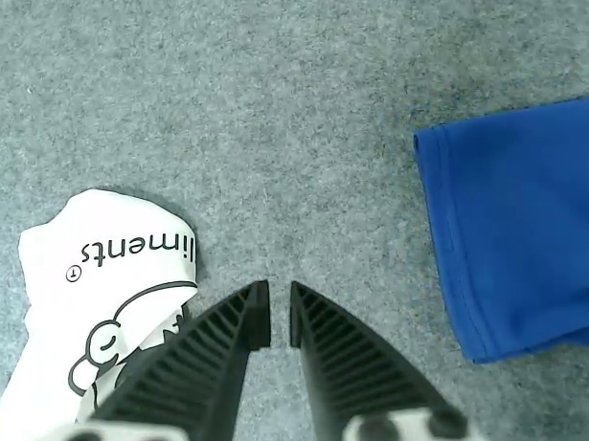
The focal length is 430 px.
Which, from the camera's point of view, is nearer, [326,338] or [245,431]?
[326,338]

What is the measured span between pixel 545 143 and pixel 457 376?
154 mm

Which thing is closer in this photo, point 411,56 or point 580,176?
point 580,176

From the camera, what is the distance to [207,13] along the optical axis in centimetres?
32.6

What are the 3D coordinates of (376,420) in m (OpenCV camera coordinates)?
(0.015, 0.036, 0.078)

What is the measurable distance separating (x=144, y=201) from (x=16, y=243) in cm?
12.2

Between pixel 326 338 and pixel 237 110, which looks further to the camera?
pixel 237 110

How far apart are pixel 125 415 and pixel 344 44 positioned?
0.28 metres

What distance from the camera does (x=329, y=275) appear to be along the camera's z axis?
0.29 metres

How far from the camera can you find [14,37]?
0.36 meters

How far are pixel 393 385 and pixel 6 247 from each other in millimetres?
361

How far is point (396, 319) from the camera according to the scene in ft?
0.93

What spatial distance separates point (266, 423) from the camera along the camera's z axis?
296mm

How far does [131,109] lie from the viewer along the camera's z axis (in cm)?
33.2

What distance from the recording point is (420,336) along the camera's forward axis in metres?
0.28

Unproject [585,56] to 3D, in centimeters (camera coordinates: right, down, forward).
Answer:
(18.3, -10.3, 27.3)

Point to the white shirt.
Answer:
(91, 306)

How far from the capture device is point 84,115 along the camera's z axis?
0.34m
